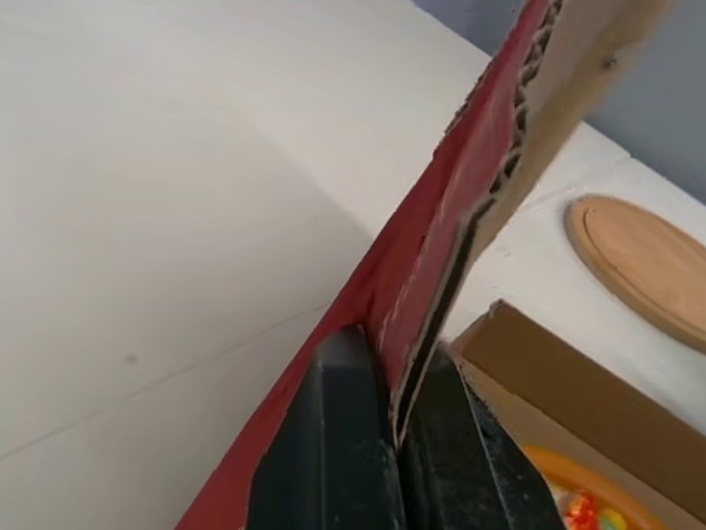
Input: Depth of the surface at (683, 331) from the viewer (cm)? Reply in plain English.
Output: I'd estimate 48.2 centimetres.
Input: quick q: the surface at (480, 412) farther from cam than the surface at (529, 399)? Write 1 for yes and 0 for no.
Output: 0
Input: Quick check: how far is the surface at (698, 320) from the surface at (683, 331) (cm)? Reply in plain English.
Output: 3.2 centimetres or so.
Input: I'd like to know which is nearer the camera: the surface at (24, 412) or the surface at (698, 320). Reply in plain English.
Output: It looks like the surface at (24, 412) is nearer.
